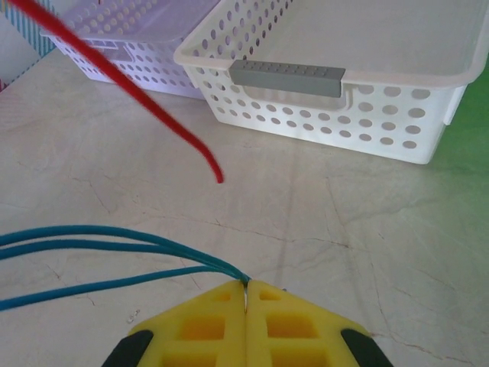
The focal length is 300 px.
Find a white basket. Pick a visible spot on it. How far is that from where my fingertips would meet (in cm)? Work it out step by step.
Where the fingertips would meet: at (245, 297), depth ≈ 9.3 cm
White basket: at (411, 53), depth ≈ 27.9 cm
Forward = object depth - fingertip depth = 27.9 - 9.3 = 18.6 cm
Right of the fingertips ≈ 15.9 cm
Down from the fingertips ≈ -15.8 cm
Straight-line distance = sqrt(forward^2 + right^2 + down^2) = sqrt(18.6^2 + 15.9^2 + (-15.8)^2) = 29.1 cm
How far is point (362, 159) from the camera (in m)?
0.234
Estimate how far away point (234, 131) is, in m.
0.293
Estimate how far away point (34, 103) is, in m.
0.460
